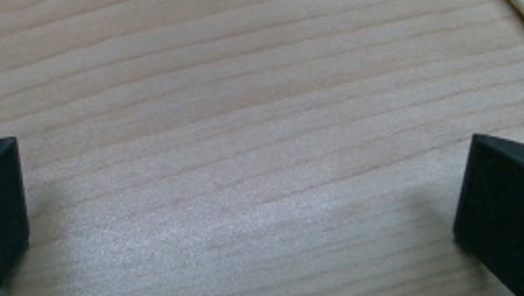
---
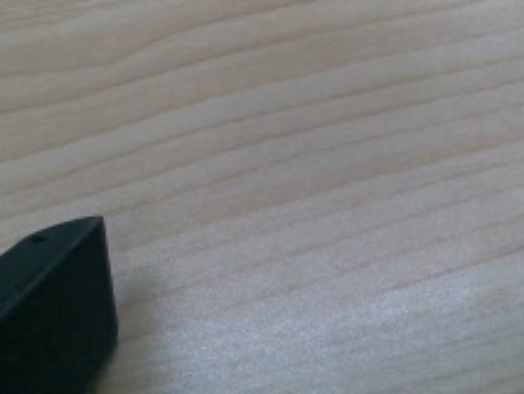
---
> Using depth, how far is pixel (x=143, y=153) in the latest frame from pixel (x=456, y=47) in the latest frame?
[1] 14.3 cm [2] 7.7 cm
2
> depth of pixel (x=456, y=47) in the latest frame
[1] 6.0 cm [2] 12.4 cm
2
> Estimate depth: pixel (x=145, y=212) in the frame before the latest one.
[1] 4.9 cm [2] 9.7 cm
2
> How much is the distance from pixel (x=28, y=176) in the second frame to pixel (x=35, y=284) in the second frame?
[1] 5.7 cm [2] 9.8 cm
1
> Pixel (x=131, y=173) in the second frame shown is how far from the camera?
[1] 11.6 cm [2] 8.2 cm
1
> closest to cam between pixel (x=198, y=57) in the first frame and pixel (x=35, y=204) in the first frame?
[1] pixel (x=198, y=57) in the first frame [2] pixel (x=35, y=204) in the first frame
2
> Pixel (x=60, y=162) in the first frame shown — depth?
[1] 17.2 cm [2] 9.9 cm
2
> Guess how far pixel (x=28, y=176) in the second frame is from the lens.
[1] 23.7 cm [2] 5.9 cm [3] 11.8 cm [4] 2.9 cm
3
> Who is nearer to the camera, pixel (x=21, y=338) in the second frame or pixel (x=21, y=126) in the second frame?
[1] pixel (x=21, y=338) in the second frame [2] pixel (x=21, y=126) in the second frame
1
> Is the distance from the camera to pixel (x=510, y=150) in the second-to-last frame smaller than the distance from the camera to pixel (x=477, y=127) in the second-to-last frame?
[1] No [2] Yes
2
